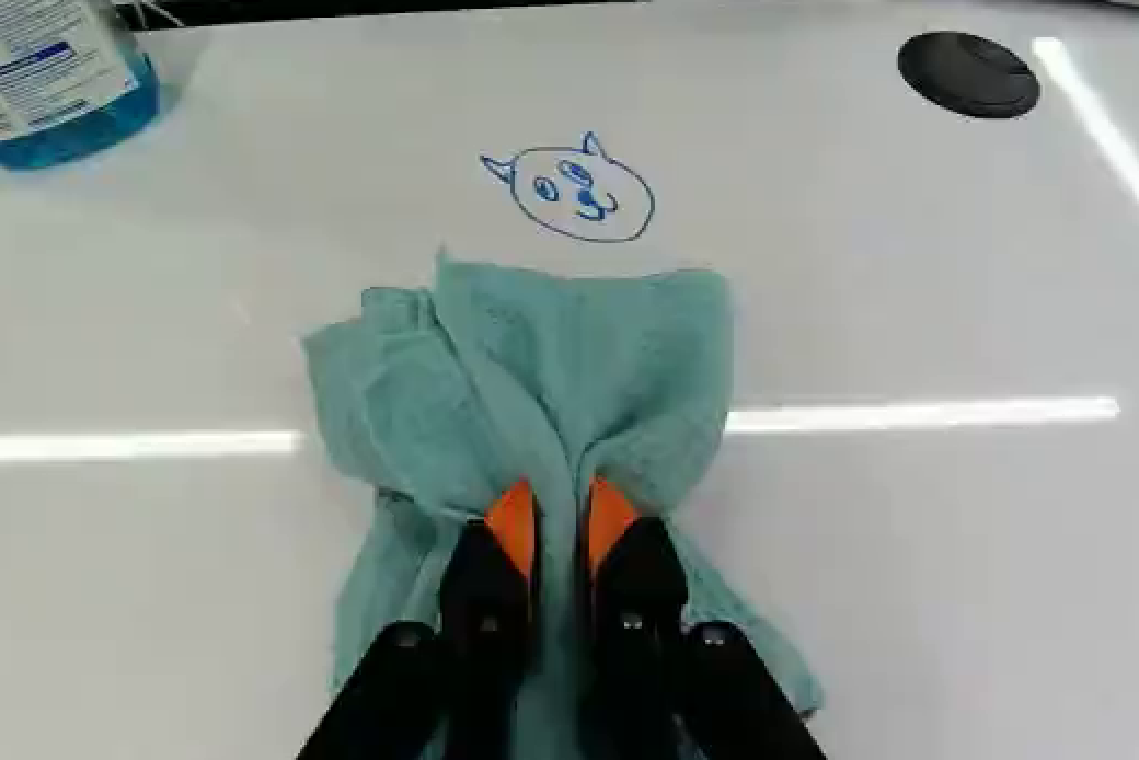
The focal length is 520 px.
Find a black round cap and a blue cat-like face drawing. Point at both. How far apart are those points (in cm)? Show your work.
Black round cap: pixel (969, 71), depth: about 33.5 cm
Blue cat-like face drawing: pixel (581, 196), depth: about 29.2 cm
Offset in the image plane: about 27.6 cm
Depth offset = 33.5 - 29.2 = 4.3 cm
Total distance = sqrt(offset in the image plane^2 + depth offset^2) = sqrt(27.6^2 + 4.3^2) = 27.9 cm
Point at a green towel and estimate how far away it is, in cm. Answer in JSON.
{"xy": [592, 353], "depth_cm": 19.0}
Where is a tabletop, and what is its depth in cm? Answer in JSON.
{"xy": [101, 636], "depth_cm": 19.8}
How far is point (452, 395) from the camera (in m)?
0.185
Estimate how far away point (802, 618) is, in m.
0.200
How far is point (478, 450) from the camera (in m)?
0.178
